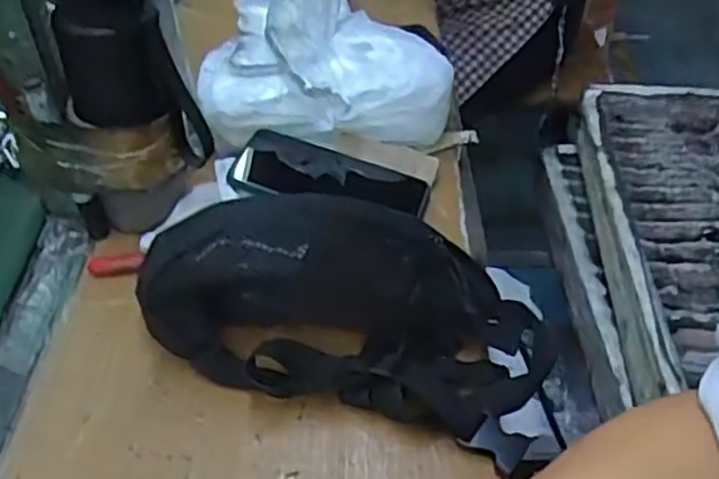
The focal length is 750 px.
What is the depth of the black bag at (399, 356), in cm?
52.4
